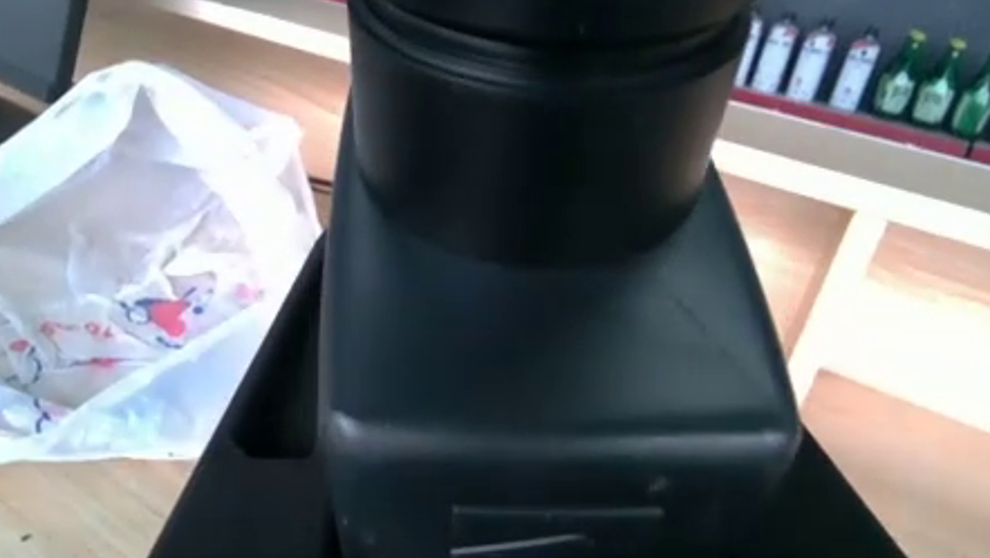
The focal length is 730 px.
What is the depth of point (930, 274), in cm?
50.7
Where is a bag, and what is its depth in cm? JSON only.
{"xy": [36, 326], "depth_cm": 47.0}
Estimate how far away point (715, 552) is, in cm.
6.9
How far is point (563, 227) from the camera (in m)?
0.067
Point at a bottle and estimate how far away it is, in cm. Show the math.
Pixel: (897, 84)
Opposite edges: (888, 114), (912, 30)
Span in pixels = sqrt((912 - 888)^2 + (114 - 30)^2) = 87 px
True span ≈ 17.5 cm
Depth = focal length * true span / span in pixels = 730 * 17.5 / 87 = 146.8 cm
